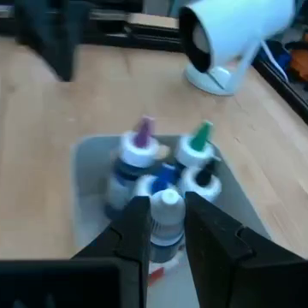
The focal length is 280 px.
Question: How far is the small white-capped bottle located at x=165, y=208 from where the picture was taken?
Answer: 9.9 cm

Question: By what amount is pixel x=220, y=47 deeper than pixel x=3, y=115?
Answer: 7.7 cm

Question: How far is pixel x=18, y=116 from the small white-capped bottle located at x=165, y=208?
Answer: 30.8 cm

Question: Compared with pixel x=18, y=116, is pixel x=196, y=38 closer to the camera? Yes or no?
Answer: No

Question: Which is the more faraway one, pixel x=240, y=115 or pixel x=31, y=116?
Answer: Pixel x=240, y=115

